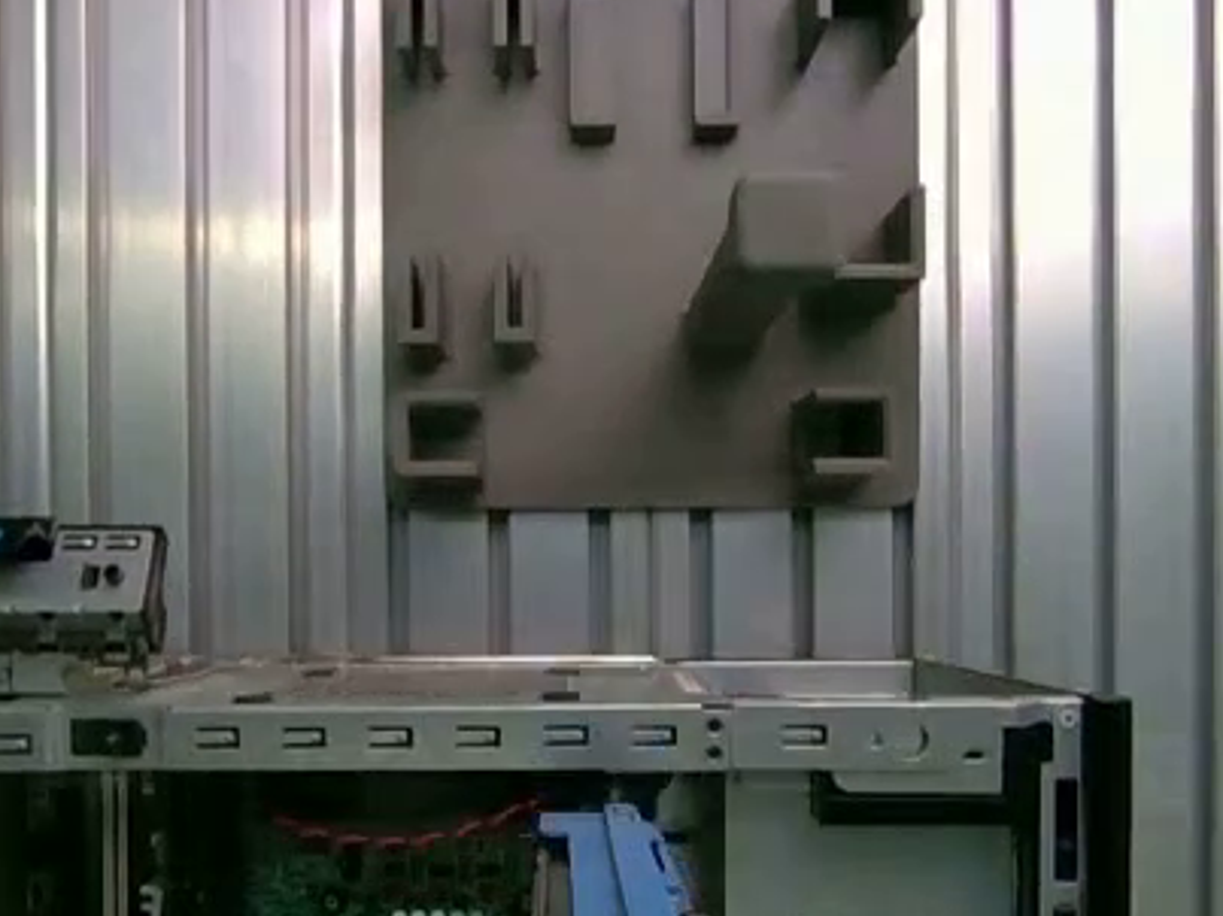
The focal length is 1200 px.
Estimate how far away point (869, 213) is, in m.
0.46
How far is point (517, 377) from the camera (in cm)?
46.2
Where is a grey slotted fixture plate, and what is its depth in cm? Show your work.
Location: (660, 222)
Opposite edges: (388, 223), (922, 218)
Span in pixels = √((922 - 388)² + (223 - 218)²) = 534 px
True span ≈ 19.9 cm
Distance = focal length · true span / span in pixels = 1200 · 19.9 / 534 = 44.7 cm
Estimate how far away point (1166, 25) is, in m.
0.47
